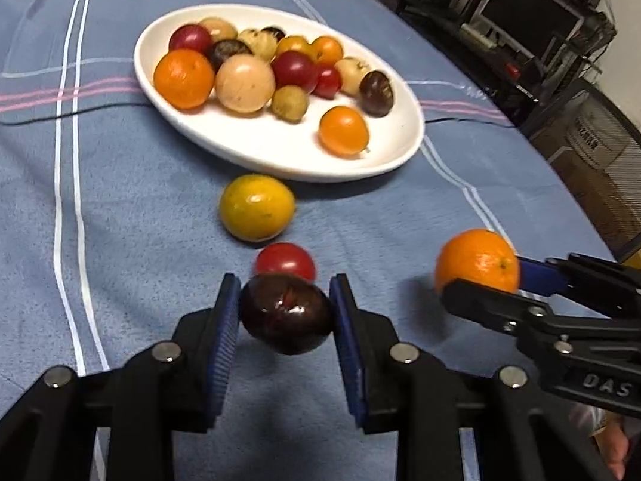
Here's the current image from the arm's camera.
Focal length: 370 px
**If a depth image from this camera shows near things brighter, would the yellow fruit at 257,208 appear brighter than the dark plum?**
No

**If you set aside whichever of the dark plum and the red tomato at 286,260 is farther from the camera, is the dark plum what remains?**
Yes

